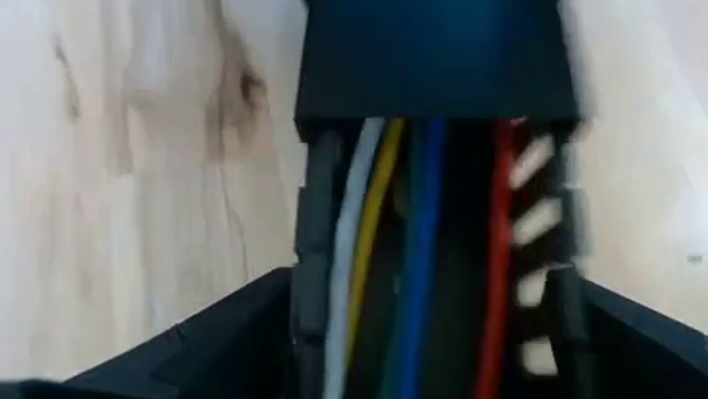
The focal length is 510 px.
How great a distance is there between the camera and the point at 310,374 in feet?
0.276

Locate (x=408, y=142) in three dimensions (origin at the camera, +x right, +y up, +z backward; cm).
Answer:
(1.2, 1.3, -11.2)

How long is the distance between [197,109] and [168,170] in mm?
20

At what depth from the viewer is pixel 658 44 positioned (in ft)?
0.561

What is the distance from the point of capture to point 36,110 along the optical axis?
0.145 m

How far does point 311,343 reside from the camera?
0.279ft

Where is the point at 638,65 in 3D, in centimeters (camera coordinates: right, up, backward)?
(9.6, 4.5, -16.7)

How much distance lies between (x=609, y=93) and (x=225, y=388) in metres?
0.150

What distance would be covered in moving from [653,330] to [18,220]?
14.4cm

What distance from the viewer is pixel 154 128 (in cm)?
14.5

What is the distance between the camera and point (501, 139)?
0.112 m

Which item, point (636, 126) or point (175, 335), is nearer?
point (175, 335)

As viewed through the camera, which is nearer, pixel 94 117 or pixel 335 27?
pixel 335 27

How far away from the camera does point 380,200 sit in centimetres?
10.9

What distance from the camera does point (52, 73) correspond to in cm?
14.9

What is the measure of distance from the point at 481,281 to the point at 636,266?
0.201 ft

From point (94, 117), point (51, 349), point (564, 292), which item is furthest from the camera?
point (94, 117)

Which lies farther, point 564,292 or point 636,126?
point 636,126

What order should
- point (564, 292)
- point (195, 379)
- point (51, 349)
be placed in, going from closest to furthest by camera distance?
point (195, 379) → point (564, 292) → point (51, 349)

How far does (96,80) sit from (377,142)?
0.092 metres

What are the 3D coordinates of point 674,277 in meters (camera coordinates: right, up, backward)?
(0.091, -0.022, -0.140)

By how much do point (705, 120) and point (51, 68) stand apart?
0.668 feet

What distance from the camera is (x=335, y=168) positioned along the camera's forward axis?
99 millimetres
